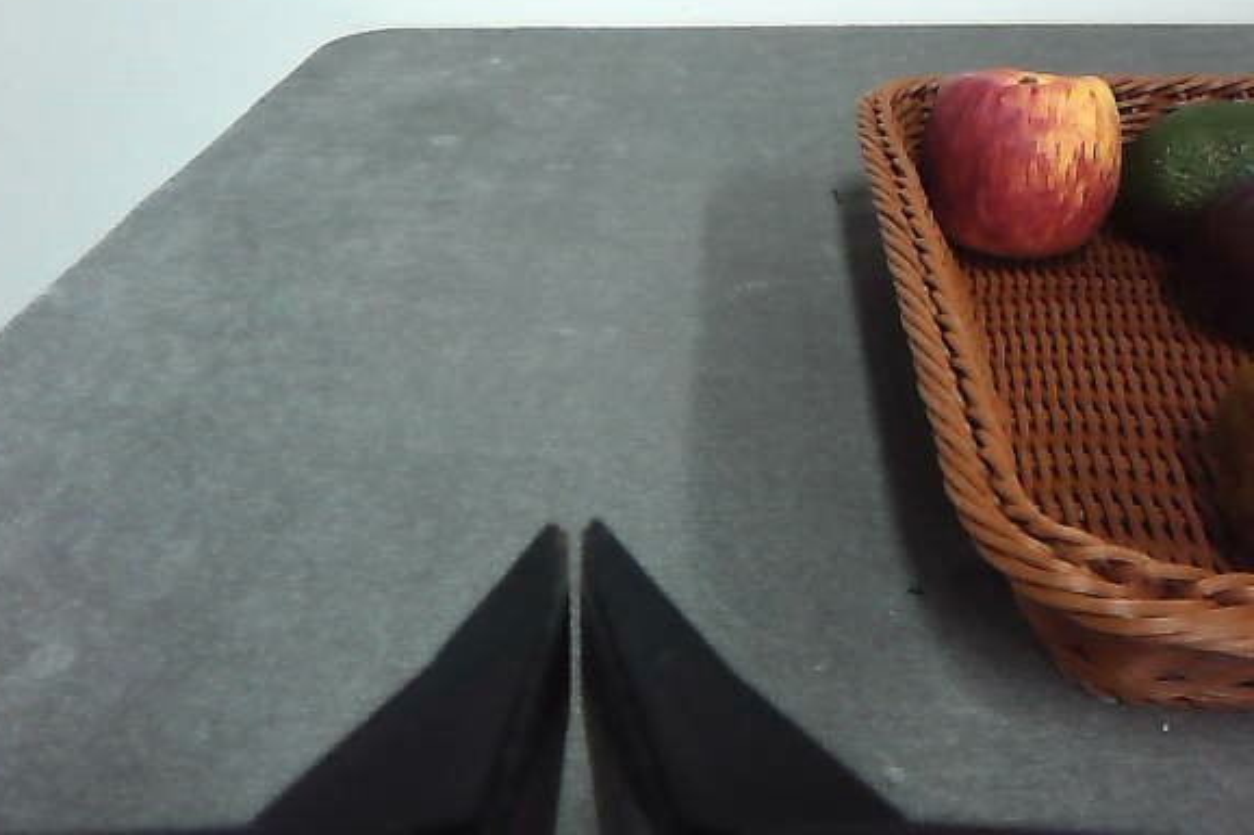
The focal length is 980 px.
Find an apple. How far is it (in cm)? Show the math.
Position in the image: (1020, 146)
Edges: (1020, 70), (1020, 257)
Apparent size = 257 - 70 = 187 px
Actual size ≈ 6.9 cm
Distance from the camera = focal length × actual size / apparent size = 980 × 6.9 / 187 = 36.2 cm
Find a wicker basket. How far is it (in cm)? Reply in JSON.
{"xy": [1068, 384], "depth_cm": 31.9}
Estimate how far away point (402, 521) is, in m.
0.294
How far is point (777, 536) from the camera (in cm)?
28.2
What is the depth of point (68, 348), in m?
0.381
